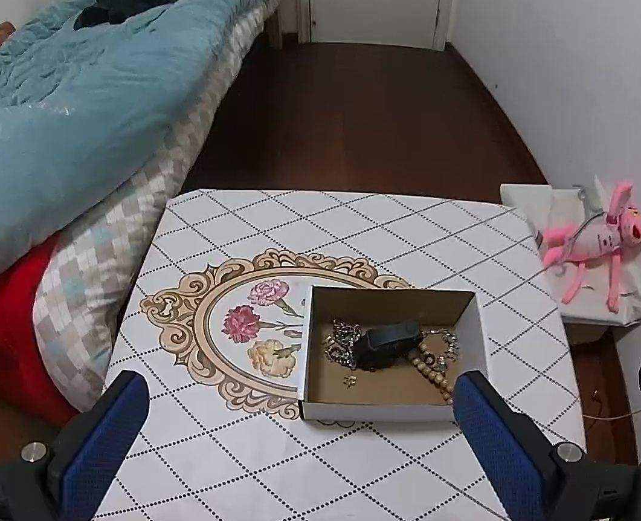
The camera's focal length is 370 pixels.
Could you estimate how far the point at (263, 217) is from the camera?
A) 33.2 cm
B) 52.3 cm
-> B)
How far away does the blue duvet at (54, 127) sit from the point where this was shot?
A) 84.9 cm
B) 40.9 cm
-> B)
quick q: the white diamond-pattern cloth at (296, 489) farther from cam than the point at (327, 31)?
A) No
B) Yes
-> A)
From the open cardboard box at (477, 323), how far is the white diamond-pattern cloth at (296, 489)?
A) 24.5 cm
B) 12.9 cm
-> A)
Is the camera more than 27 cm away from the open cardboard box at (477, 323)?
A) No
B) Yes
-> B)
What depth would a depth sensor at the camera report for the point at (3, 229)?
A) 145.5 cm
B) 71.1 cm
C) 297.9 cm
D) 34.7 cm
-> D)
